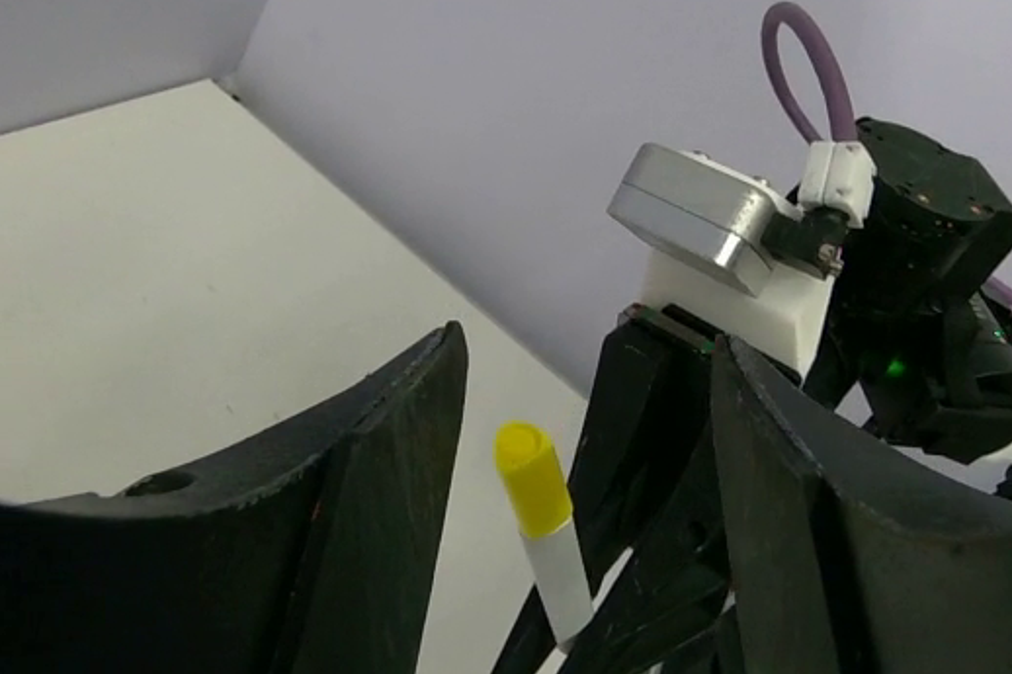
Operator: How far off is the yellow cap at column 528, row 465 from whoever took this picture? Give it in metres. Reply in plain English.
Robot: In this image, the depth of the yellow cap at column 528, row 465 is roughly 0.156 metres.
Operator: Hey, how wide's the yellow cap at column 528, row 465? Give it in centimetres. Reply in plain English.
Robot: The real width of the yellow cap at column 528, row 465 is roughly 1.2 centimetres.
